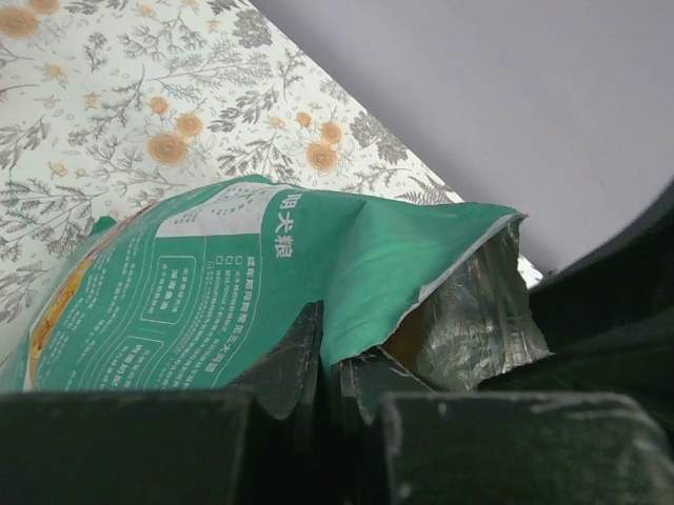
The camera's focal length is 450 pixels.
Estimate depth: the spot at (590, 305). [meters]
0.188 m

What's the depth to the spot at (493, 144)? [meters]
0.585 m

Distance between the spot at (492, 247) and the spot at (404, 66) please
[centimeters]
47.7 cm

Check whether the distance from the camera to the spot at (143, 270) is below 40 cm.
yes

